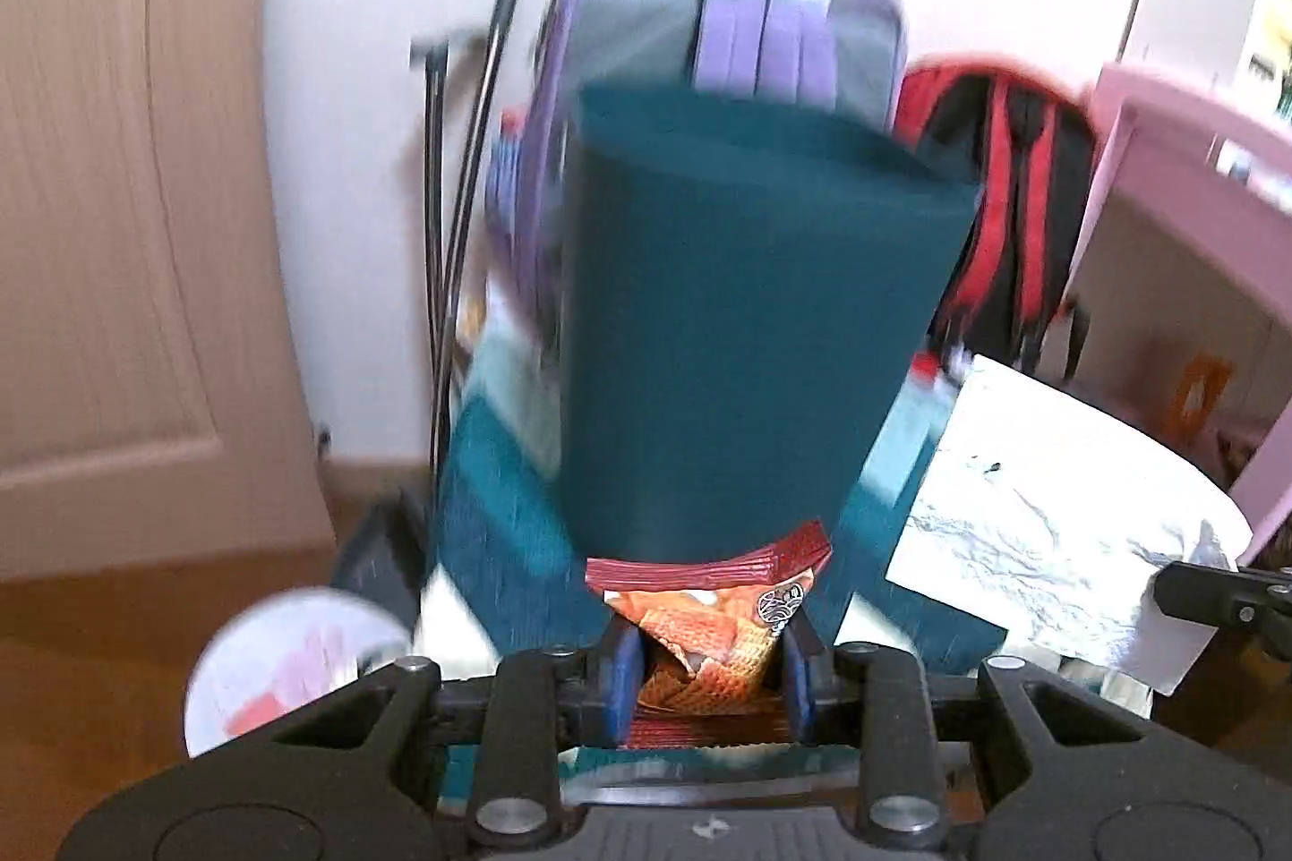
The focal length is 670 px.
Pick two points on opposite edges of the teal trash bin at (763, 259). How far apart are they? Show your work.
Actual span ≈ 20.3 cm
Opposite edges: (562, 318), (922, 337)
Apparent span = sqrt((922 - 562)^2 + (337 - 318)^2) = 361 px
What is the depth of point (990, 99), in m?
0.62
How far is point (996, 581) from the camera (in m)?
0.21
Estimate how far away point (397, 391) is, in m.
0.85
